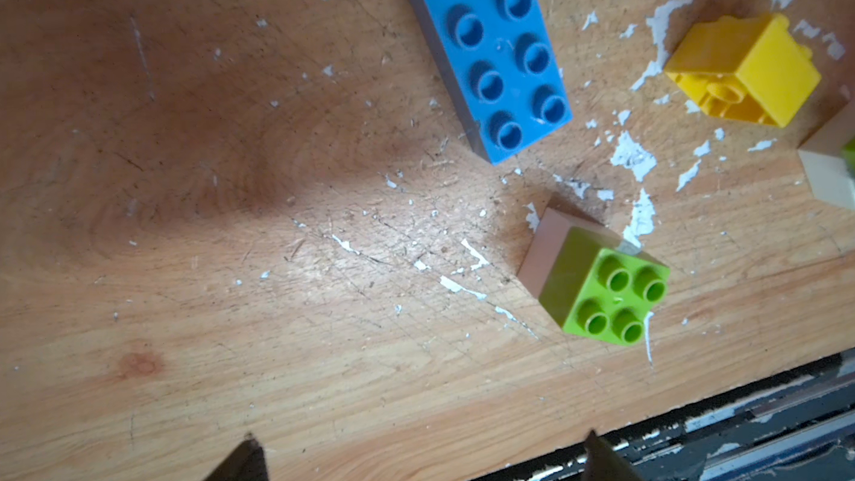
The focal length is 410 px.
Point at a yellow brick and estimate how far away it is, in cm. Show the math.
Pixel: (739, 66)
Opposite edges: (704, 23), (793, 115)
Apparent span = sqrt((793 - 704)^2 + (115 - 23)^2) = 128 px
True span ≈ 4.3 cm
Depth = focal length * true span / apparent span = 410 * 4.3 / 128 = 13.8 cm
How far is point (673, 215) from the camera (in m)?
0.184
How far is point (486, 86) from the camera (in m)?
0.127
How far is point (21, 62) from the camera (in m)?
0.117
